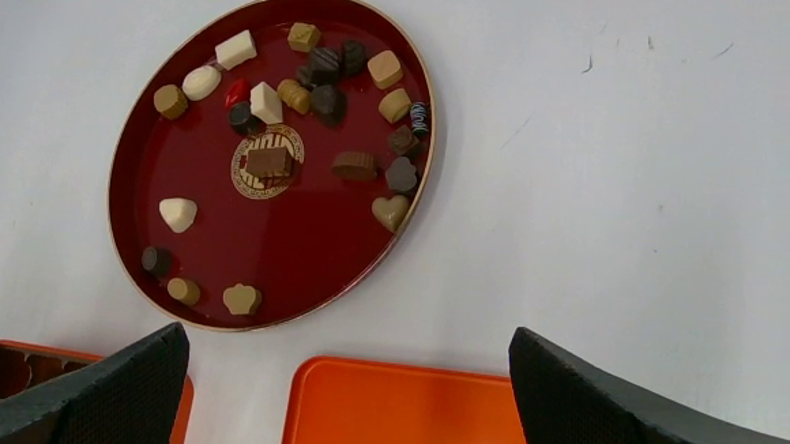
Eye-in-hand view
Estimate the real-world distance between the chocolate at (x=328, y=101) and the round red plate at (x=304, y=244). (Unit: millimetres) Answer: Roughly 117 millimetres.
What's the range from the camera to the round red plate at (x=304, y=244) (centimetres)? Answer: The camera is 42.0 centimetres from the round red plate at (x=304, y=244).
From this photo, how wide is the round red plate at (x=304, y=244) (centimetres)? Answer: I'd put it at 29.5 centimetres.
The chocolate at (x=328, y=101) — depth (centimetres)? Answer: The camera is 42.8 centimetres from the chocolate at (x=328, y=101).
